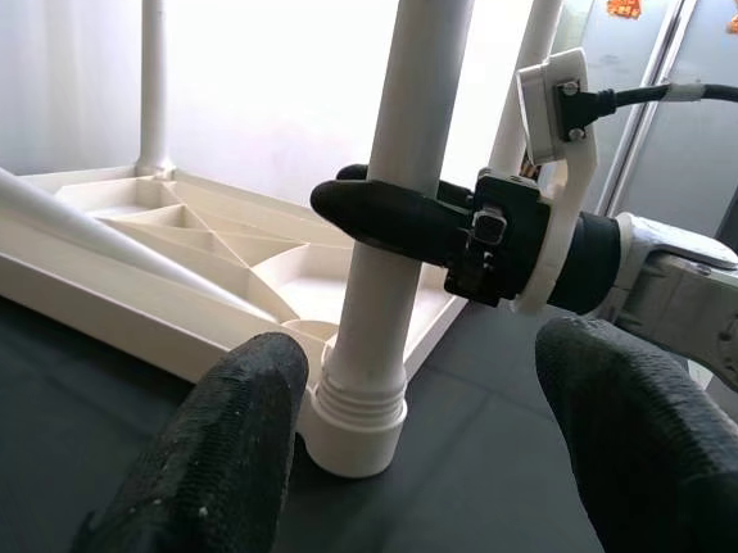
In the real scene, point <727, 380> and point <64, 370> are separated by thirty-six centimetres, point to point.
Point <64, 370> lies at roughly thirty-three centimetres from the camera.
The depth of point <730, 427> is six centimetres.
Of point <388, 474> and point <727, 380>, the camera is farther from point <388, 474>.
